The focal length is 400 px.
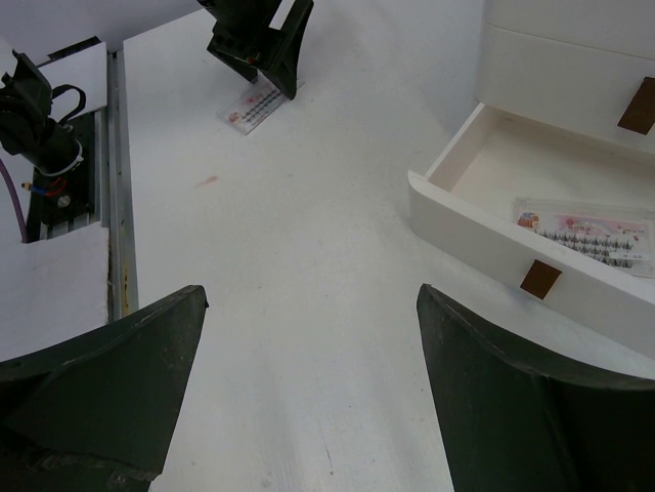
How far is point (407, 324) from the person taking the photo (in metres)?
0.365

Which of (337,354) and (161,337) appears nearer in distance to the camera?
(161,337)

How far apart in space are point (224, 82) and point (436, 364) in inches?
22.84

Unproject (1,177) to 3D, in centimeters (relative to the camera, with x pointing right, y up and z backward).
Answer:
(-48.7, 11.1, -59.1)

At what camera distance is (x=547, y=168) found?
1.335 ft

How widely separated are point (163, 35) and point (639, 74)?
0.708 m

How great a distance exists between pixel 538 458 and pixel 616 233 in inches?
14.89

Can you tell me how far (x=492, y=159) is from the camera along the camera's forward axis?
1.398 ft

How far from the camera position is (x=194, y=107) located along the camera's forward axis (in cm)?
58.2

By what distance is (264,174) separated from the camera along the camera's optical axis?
1.604ft

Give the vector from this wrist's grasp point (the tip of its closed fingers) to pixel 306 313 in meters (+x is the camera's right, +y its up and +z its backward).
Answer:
(-0.014, -0.043, -0.241)

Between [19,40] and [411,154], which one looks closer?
[411,154]

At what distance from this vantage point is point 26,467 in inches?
2.59

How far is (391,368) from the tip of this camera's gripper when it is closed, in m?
0.225

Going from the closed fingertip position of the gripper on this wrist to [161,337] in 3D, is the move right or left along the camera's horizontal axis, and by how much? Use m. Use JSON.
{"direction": "left", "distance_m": 0.040}

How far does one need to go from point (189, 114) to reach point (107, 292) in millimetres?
279

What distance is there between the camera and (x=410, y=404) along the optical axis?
0.332 meters

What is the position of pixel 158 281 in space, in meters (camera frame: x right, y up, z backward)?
(-0.189, -0.033, -0.445)

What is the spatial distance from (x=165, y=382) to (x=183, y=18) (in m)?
0.780

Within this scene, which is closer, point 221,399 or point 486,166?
point 221,399

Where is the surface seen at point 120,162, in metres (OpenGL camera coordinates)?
(-0.294, 0.127, -0.564)

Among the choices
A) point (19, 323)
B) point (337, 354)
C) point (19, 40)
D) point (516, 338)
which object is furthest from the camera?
point (19, 40)

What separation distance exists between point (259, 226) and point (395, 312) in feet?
0.599

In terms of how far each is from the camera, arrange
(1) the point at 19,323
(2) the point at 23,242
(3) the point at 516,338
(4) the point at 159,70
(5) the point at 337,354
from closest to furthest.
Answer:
(3) the point at 516,338, (5) the point at 337,354, (1) the point at 19,323, (2) the point at 23,242, (4) the point at 159,70

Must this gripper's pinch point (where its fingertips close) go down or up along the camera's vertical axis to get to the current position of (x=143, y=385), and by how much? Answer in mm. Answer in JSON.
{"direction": "down", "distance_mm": 18}

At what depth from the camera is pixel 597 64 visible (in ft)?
0.929

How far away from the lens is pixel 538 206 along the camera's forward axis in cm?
39.2
